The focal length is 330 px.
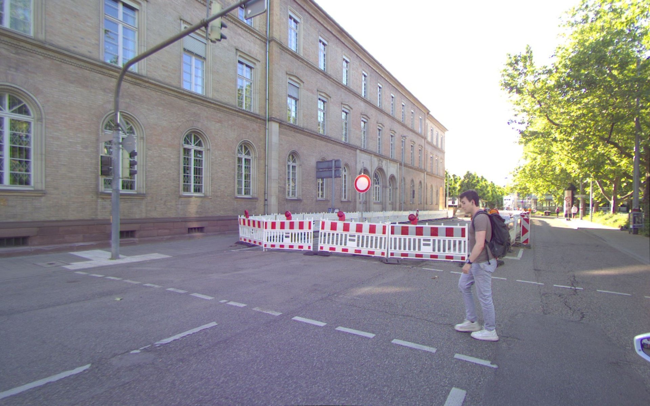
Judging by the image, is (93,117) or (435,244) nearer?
(93,117)

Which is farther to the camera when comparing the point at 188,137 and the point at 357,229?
the point at 188,137

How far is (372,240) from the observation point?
1504cm

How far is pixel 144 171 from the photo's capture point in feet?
41.1

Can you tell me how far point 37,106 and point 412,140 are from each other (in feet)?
117

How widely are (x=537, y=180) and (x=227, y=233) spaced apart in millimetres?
59793

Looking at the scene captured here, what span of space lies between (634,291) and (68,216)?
14.7m

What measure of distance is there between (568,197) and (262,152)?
5135 centimetres

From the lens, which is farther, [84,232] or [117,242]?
[117,242]

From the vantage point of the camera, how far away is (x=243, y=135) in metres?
16.8

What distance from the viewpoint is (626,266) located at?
9158 millimetres

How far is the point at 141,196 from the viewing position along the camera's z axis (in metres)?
12.4

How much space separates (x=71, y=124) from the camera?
413 inches

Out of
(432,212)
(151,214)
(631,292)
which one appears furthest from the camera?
(432,212)

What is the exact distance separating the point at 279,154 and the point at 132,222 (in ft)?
28.4

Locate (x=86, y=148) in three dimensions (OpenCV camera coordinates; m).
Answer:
(-7.86, -1.80, 10.89)

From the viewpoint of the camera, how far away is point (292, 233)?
15.6m

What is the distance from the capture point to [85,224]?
426 inches

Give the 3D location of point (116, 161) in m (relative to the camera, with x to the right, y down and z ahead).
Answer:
(-7.52, -1.50, 11.89)

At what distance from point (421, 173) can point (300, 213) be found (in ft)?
97.9

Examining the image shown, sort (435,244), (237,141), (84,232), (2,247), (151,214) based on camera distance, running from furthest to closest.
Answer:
1. (237,141)
2. (435,244)
3. (151,214)
4. (84,232)
5. (2,247)

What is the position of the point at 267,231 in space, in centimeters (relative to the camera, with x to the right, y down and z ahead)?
(-265, 113, 1478)

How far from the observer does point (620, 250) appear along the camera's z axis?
1257 centimetres
